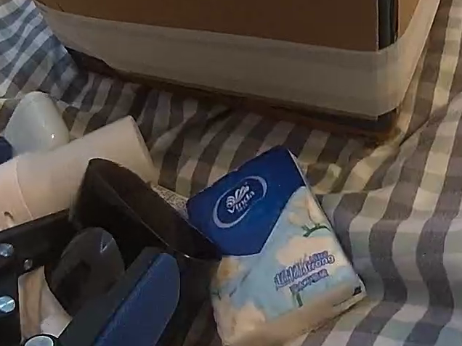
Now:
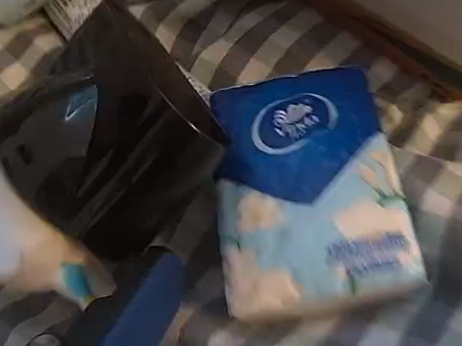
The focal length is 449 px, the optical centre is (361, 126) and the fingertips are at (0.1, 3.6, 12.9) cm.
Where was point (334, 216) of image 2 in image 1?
[275, 254]
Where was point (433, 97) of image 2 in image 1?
[366, 146]
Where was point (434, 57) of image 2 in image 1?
[344, 115]
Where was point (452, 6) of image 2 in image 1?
[330, 74]
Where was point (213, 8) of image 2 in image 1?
[181, 138]
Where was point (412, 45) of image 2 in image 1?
[326, 112]
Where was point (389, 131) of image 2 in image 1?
[328, 184]
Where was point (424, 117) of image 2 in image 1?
[356, 164]
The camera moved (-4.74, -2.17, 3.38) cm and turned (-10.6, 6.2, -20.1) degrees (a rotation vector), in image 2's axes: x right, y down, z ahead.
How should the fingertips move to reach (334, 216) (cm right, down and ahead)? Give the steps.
Same point in image 1: (275, 254)
Lens distortion: small
Corrected for the turn = (275, 254) rotated by (10.6, -6.2, 20.1) degrees = (202, 126)
Parallax in x = 202 - 334 = -132 px
Pixels from centre = 202 - 361 = -159 px
Depth = (focal length * move right - pixels from centre * move ahead) / parallax = (449 * (-4.74) - (-159) * 3.38) / (-132) = (-2128.26 - (-537.42)) / (-132) = -1590.84 / (-132) = 12.1 cm
Right of the camera = (x - centre x) * depth / focal length = (334 - 361) * 12.1 / 449 = -0.7 cm
Down from the camera = (y - centre y) * depth / focal length = (216 - 126) * 12.1 / 449 = 2.4 cm
From the fingertips = (right, down, depth) - fingertips = (-0.7, 2.4, 12.1) - (0.1, 3.6, 12.9) = (-0.8, -1.2, -0.8) cm
Between the fingers? maybe
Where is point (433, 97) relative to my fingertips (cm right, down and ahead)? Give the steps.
Same point in image 1: (366, 146)
Lens distortion: small
Corrected for the turn = (366, 146) rotated by (10.6, -6.2, 20.1) degrees = (325, 56)
Parallax in x = 325 - 433 = -108 px
Pixels from centre = 325 - 361 = -36 px
Depth = (focal length * move right - pixels from centre * move ahead) / parallax = (449 * (-4.74) - (-36) * 3.38) / (-108) = (-2128.26 - (-121.68)) / (-108) = -2006.58 / (-108) = 18.6 cm
Right of the camera = (x - centre x) * depth / focal length = (433 - 361) * 18.6 / 449 = 3.0 cm
Down from the camera = (y - centre y) * depth / focal length = (97 - 126) * 18.6 / 449 = -1.2 cm
From the fingertips = (right, down, depth) - fingertips = (3.0, -1.2, 18.6) - (0.1, 3.6, 12.9) = (2.9, -4.8, 5.7) cm
Between the fingers? no
